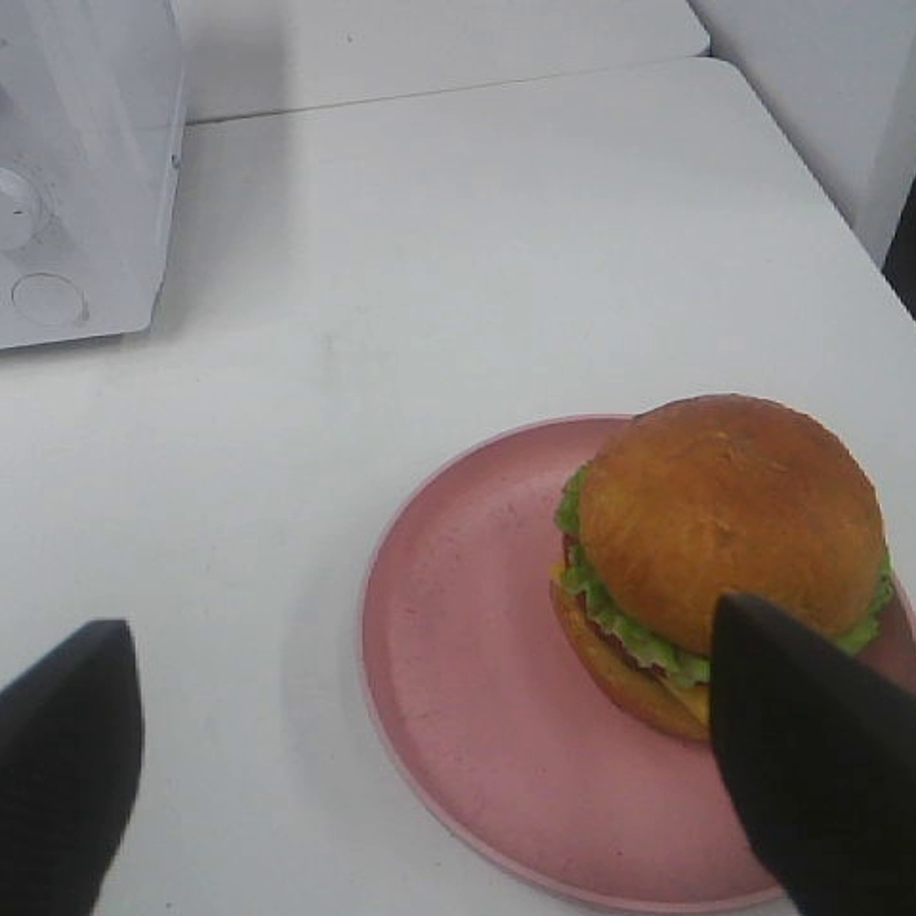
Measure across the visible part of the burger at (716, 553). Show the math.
Real size ≈ 12.2 cm
Opposite edges: (568, 639), (861, 469)
Apparent size = √((861 - 568)² + (639 - 469)²) = 339 px
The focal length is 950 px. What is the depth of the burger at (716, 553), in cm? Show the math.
Depth = focal length × real size / apparent size = 950 × 12.2 / 339 = 34.2 cm
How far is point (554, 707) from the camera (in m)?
0.370
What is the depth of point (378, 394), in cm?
50.3
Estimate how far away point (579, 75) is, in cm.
70.5
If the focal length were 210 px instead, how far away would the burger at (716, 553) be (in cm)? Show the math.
Depth = focal length × real size / apparent size = 210 × 12.2 / 339 = 7.6 cm
